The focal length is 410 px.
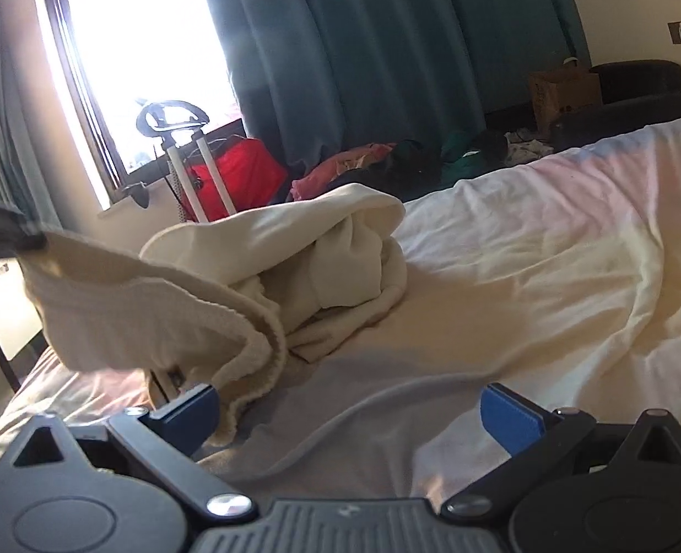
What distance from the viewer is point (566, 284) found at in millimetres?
338

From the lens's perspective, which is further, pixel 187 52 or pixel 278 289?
pixel 187 52

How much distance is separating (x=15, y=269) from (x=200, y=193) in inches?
32.23

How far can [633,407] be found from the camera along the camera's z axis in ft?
0.633

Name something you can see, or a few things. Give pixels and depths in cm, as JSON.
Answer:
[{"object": "cream garment", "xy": [256, 285], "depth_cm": 37.6}, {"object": "bed", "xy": [592, 258], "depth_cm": 35.7}]

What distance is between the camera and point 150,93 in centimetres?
159.7

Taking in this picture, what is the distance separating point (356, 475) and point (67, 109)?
2.024 m

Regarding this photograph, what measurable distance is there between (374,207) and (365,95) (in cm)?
126.3

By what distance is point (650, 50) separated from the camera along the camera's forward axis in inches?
41.23

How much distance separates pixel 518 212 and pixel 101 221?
1799 mm

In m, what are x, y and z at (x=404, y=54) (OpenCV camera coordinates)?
(0.245, -0.880, 1.441)

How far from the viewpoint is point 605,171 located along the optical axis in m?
0.498

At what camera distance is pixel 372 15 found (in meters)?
1.375

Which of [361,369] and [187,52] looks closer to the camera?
[361,369]

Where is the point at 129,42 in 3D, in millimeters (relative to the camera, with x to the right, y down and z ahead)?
(-984, -1093, 1492)

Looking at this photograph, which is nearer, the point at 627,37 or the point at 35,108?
the point at 627,37

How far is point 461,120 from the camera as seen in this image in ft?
5.022

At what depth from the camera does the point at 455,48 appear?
1.416 m
